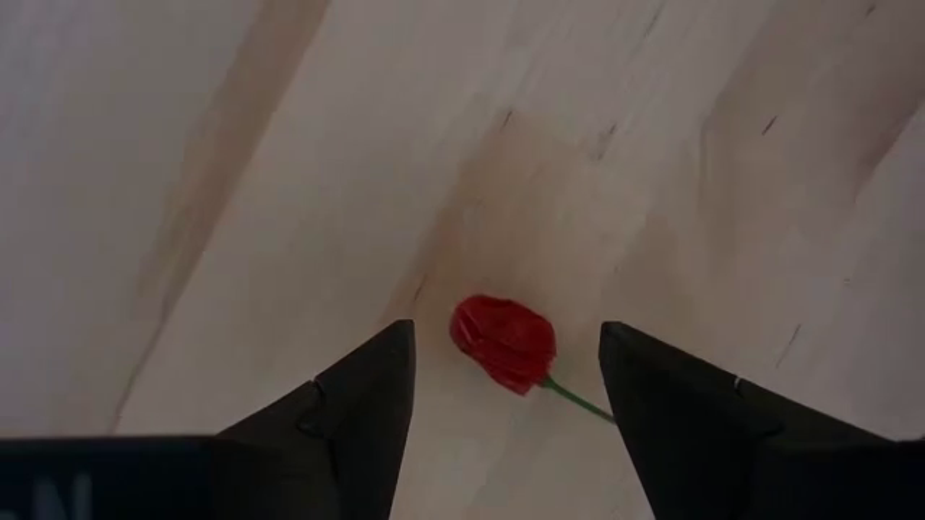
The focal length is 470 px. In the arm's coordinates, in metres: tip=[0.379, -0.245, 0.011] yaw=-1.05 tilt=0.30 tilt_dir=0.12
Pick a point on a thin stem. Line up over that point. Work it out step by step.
Thin stem: pixel (547, 383)
Spot straight below the gripper: (502, 338)
Offset right in the image ≈ 0.013 m
Offset up in the image ≈ -0.014 m
Image right, in the arm's axes = (cos(yaw), sin(yaw)) = (cos(-1.05), sin(-1.05)) = (0.498, -0.867)
Image up, in the arm's axes = (-sin(yaw), cos(yaw)) = (0.867, 0.498)
Move = offset right * image right + offset up * image up = 0.013 * (0.498, -0.867) + (-0.014) * (0.867, 0.498) = (-0.006, -0.018) m
Goal = tip + move = (0.379, -0.245) + (-0.006, -0.018) = (0.373, -0.263) m
Distance to move = sqrt((-0.006)^2 + (-0.018)^2) = 0.019 m
Lined up to begin with (within 0.02 m)? 0.019 < 0.02, so yes
